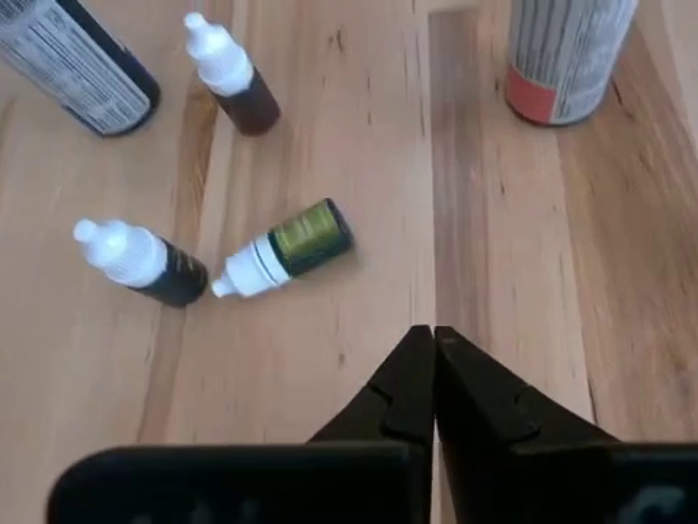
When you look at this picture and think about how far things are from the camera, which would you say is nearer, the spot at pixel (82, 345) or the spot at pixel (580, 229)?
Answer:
The spot at pixel (580, 229)
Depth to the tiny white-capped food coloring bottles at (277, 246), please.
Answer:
0.158 meters
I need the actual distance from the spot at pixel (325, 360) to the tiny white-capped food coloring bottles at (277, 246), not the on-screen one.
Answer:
0.041 meters
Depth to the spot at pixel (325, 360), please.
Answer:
0.157 meters
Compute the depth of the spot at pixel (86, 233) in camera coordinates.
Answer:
0.138 meters
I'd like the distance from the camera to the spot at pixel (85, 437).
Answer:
0.169 meters
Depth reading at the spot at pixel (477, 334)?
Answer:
0.148 meters
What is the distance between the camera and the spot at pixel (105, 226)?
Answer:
0.141 meters
